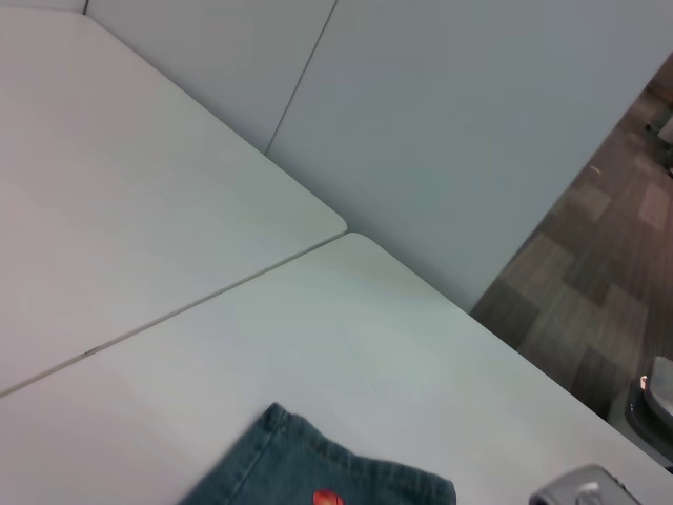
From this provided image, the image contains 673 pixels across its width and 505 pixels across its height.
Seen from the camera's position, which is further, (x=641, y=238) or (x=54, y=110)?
(x=641, y=238)

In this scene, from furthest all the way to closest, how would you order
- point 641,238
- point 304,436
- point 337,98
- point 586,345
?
point 641,238 > point 586,345 > point 337,98 > point 304,436

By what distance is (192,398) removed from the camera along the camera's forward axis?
0.531 meters

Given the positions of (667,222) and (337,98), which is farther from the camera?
(667,222)

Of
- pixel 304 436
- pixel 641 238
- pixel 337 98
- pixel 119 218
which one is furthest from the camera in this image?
pixel 641 238

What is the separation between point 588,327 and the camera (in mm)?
2703

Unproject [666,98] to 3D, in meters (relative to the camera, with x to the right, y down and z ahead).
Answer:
(4.073, -1.904, 7.829)

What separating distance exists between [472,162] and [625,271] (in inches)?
117.44

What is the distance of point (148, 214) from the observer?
71.0 cm

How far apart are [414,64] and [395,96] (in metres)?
0.047

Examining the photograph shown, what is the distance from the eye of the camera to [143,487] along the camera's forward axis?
44.9 centimetres

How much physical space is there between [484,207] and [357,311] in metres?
0.232

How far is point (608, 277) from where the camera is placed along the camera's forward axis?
3287 mm

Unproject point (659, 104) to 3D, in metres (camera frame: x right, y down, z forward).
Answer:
(3.994, -1.827, 7.825)

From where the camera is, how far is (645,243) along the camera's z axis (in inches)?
158.45

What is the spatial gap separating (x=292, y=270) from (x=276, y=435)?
253mm

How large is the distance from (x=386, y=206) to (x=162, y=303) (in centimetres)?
39.6

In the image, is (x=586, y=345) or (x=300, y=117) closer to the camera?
(x=300, y=117)

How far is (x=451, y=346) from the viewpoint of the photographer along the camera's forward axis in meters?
0.773

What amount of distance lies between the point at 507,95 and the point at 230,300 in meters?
0.415

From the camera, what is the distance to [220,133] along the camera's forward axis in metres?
0.955

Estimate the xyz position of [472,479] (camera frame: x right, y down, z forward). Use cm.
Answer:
(13.4, 21.0, 60.6)

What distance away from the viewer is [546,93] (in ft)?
2.481
